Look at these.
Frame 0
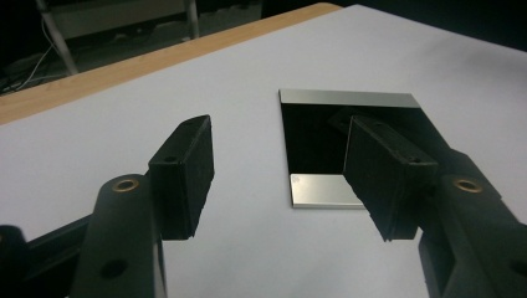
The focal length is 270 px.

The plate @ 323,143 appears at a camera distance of 26.1 cm.
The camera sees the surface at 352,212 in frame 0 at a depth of 20.4 cm.
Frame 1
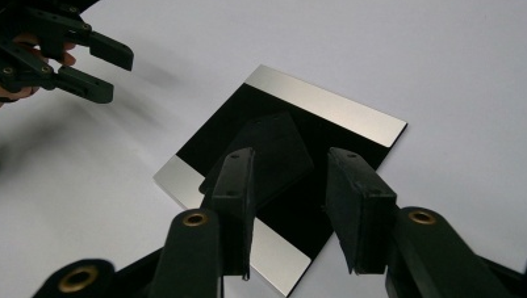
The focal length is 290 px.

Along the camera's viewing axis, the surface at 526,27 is 25.1 cm out.
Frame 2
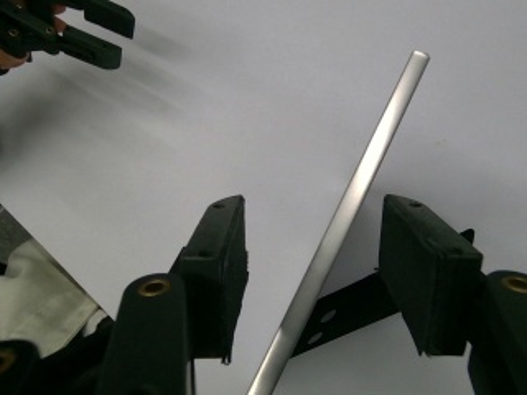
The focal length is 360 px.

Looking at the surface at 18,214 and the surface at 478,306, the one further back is the surface at 18,214.
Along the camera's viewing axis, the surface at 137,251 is 30.5 cm out.
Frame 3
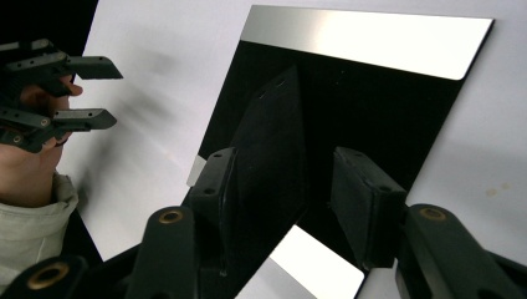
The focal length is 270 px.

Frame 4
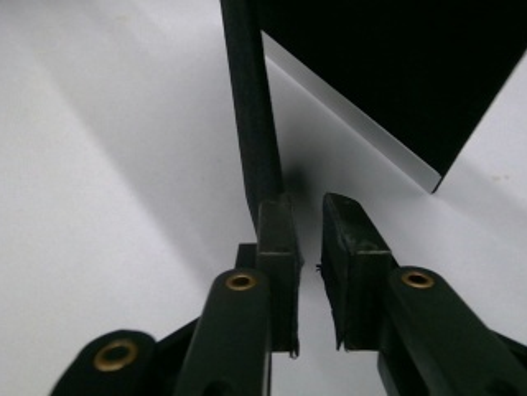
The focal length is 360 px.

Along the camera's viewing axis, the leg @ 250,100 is 11.5 cm out.
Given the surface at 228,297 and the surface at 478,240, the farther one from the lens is the surface at 478,240.
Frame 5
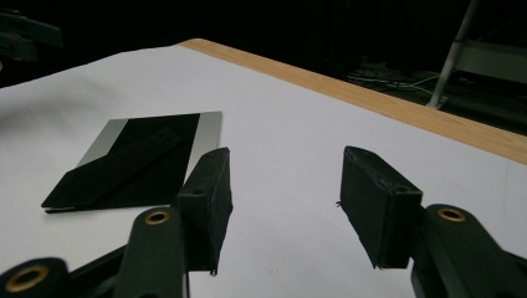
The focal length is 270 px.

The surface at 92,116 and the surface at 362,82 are 195.1 cm apart.
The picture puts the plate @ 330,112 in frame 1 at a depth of 25.2 cm.
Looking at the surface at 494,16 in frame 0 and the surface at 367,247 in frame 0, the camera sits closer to the surface at 367,247 in frame 0.
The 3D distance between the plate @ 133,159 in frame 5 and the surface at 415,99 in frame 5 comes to 191.6 cm.
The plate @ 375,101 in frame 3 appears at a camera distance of 14.8 cm.
